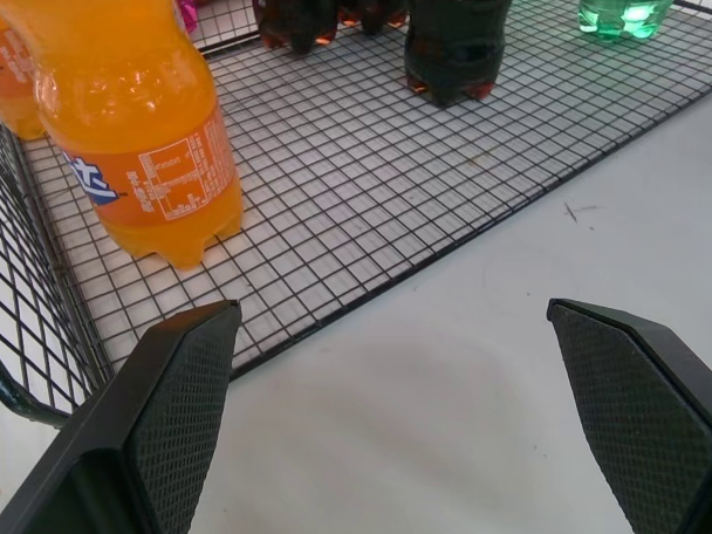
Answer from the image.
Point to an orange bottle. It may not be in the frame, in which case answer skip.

(143, 128)

